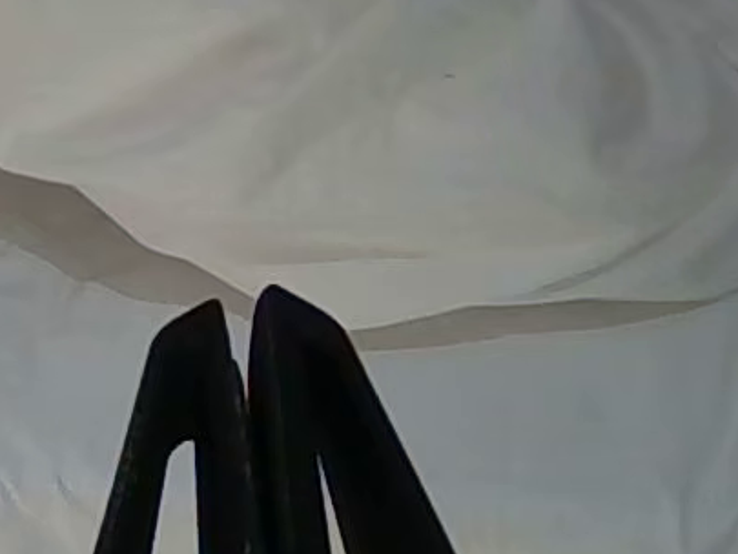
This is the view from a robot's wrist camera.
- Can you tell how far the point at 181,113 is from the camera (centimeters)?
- ~37.7 centimeters
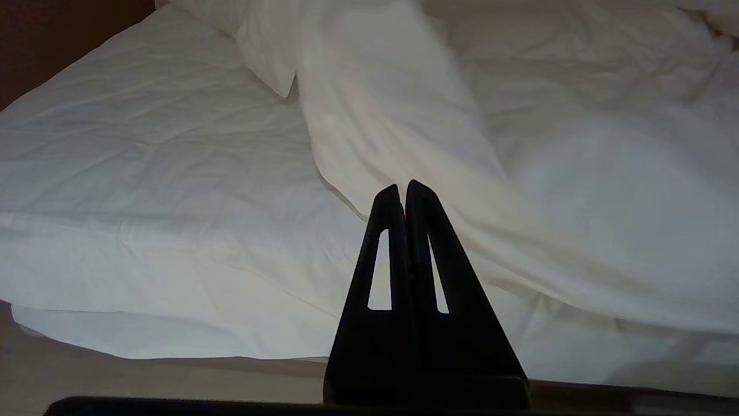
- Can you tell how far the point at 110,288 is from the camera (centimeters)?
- ~55.0 centimeters
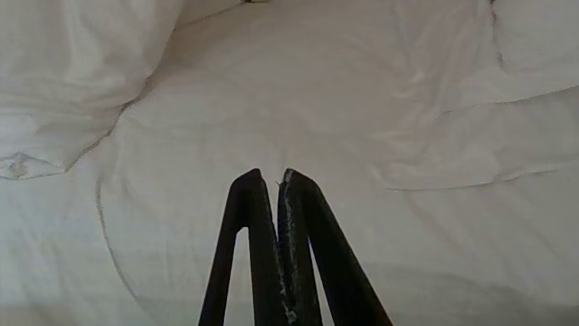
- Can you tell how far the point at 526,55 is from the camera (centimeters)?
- ~52.6 centimeters
